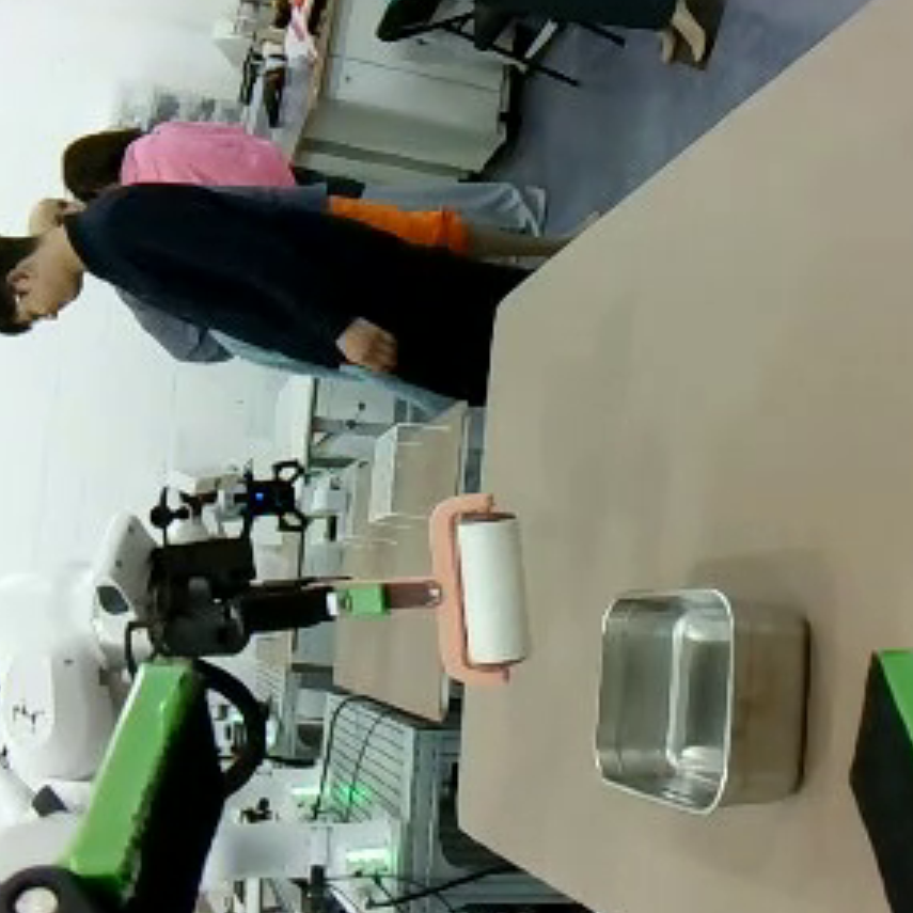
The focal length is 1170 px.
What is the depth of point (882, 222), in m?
0.628
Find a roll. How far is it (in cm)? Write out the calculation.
Location: (491, 542)
Opposite edges: (486, 517), (498, 660)
Size in the image = sqrt((498 - 486)^2 + (660 - 517)^2) = 144 px
Real size ≈ 10.1 cm
Distance from the camera = focal length * real size / size in the image = 1170 * 10.1 / 144 = 82.1 cm
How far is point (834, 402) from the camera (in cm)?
65.1
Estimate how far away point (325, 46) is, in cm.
390.4
